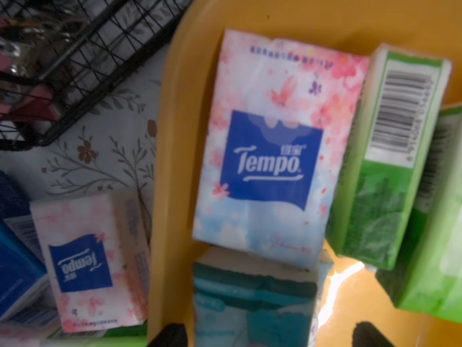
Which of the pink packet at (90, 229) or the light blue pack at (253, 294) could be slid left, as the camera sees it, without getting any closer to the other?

The pink packet

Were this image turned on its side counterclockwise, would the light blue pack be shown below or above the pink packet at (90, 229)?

Above

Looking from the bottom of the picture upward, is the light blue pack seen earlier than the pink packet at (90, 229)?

Yes

